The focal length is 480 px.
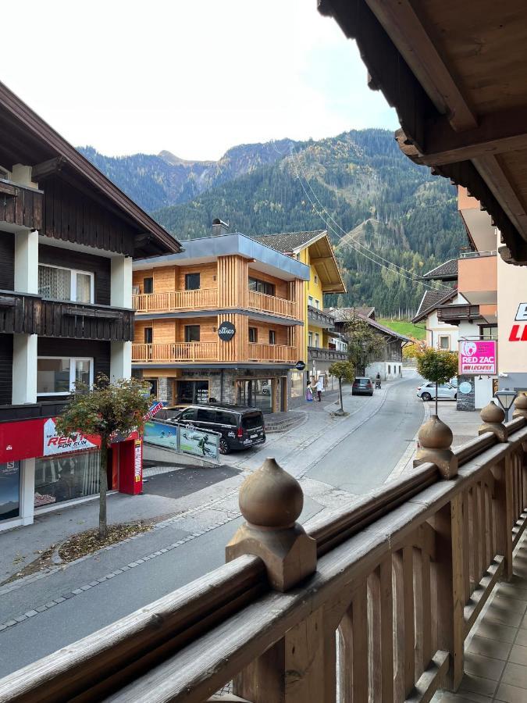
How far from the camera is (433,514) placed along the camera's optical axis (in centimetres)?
199

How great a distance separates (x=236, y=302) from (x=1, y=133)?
37.7 feet

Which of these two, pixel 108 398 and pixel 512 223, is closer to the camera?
pixel 512 223

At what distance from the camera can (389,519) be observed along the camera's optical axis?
5.57 ft

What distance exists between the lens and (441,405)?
29812 millimetres

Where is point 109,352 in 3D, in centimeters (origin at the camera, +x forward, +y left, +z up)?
(1404, 452, -3)

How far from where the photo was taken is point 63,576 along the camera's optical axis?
812cm

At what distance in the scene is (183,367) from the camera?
22203mm

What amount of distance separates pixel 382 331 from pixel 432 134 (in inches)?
2056

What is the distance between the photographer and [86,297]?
1343 cm

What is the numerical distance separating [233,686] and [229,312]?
19.9 metres

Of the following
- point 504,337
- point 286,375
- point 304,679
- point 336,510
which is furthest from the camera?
point 286,375

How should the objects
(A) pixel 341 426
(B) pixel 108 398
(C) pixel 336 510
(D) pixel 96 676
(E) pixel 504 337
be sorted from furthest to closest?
(A) pixel 341 426 → (E) pixel 504 337 → (B) pixel 108 398 → (C) pixel 336 510 → (D) pixel 96 676

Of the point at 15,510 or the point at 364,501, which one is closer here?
the point at 364,501

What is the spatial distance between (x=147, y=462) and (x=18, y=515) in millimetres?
6013

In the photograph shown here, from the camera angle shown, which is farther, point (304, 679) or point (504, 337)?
point (504, 337)

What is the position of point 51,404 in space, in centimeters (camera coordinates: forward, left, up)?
(1140, 507, -126)

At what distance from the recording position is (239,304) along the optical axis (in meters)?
21.0

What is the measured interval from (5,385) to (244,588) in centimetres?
1188

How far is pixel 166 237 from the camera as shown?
47.7ft

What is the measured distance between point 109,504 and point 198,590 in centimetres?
1251

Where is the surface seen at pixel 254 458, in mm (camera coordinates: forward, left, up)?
(16391, 295, -3682)

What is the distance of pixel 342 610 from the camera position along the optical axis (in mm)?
1327
